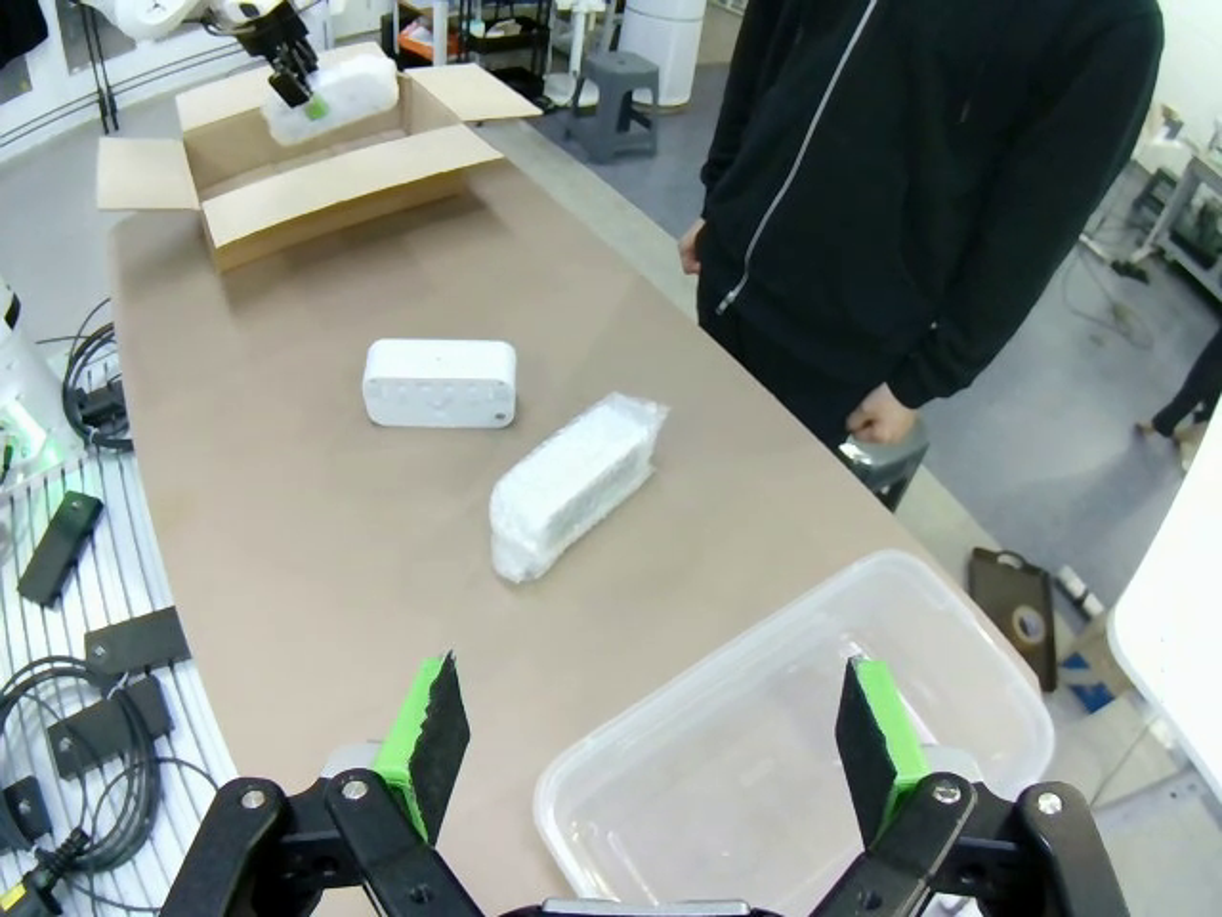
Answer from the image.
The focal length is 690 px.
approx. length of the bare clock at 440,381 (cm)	13.2
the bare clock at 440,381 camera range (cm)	57.9
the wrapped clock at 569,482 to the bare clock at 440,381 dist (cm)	15.8
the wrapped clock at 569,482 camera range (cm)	51.4
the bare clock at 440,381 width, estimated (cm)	7.9
